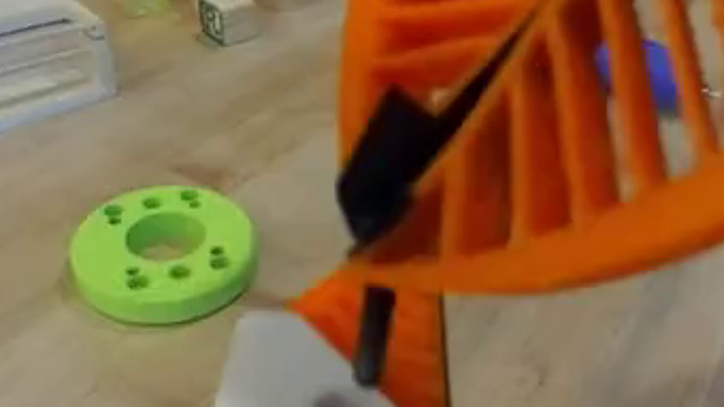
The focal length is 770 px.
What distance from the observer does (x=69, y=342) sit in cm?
36.9

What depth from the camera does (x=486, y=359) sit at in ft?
1.214

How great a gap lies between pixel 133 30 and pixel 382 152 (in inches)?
20.71

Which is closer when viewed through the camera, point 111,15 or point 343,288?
point 343,288

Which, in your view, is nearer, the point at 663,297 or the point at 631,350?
the point at 631,350

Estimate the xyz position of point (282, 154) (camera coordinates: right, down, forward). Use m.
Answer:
(-0.049, -0.031, 0.499)

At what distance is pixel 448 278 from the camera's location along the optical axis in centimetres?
12.1

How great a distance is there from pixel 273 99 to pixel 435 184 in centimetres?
43.2

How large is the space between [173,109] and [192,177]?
0.260 feet

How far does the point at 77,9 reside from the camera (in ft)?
1.705

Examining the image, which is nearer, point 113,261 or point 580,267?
point 580,267

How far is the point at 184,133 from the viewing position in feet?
1.673

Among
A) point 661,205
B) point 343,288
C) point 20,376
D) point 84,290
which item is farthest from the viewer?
point 84,290

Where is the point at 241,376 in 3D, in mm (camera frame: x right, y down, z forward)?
(-17, 26, 117)

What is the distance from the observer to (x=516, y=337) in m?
0.382

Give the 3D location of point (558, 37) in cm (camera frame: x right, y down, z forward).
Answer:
(3.0, -2.5, 11.6)

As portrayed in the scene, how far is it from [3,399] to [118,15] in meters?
0.373

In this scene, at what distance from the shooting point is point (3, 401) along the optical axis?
34.2 cm

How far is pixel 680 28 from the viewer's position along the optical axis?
0.101 meters

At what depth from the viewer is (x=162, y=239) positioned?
1.376 ft

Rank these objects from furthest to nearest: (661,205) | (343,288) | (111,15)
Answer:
(111,15) → (343,288) → (661,205)

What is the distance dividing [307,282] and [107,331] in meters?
0.097

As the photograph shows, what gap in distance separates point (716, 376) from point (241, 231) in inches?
9.83
